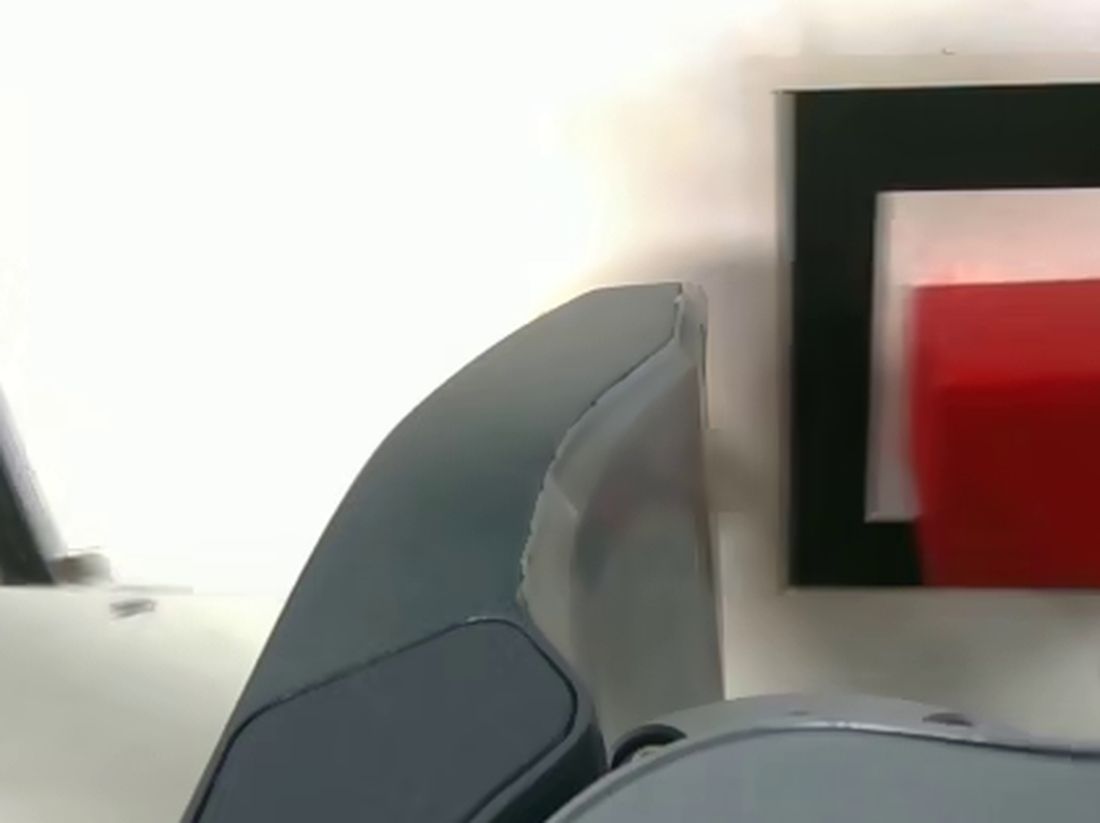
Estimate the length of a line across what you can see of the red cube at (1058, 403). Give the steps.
Physical span ≈ 5.4 cm
Opposite edges: (1058, 283), (1058, 586)
Span in the image = 586 - 283 = 303 px
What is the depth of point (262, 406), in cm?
21.3
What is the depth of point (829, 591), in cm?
22.3
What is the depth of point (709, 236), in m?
0.189
